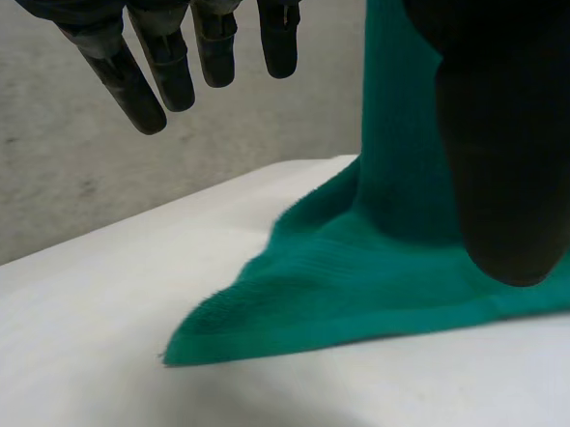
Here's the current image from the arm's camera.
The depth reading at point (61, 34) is 0.59 meters.
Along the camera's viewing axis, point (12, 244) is 0.57 meters out.
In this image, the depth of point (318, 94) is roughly 1.01 meters.
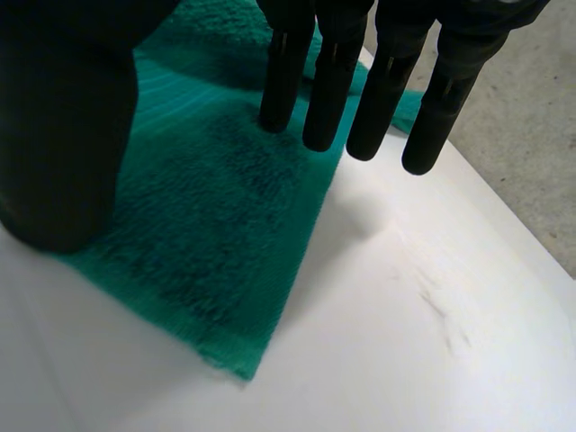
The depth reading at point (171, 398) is 0.08 meters.
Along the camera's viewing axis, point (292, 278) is 0.13 meters out.
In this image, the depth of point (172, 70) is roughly 0.15 meters.
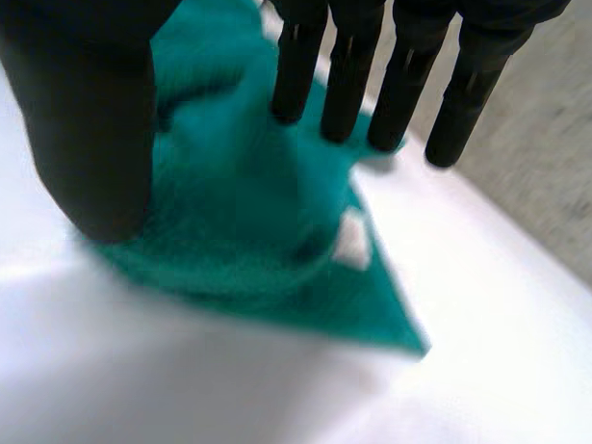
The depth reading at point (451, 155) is 0.13 meters.
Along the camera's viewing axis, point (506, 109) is 0.56 meters out.
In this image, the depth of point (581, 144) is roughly 0.50 meters.
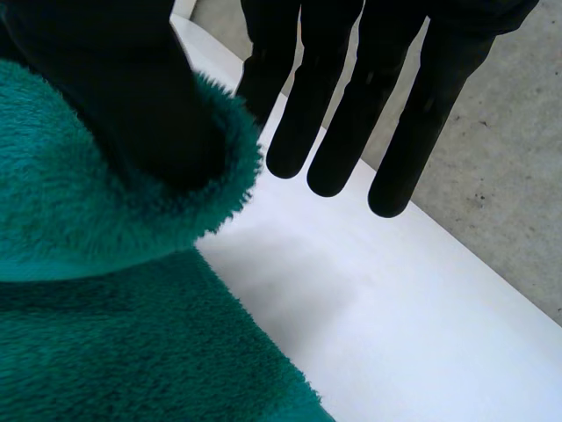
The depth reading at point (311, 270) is 0.29 meters.
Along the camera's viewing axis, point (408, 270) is 0.38 meters out.
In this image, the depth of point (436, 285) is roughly 0.39 meters.
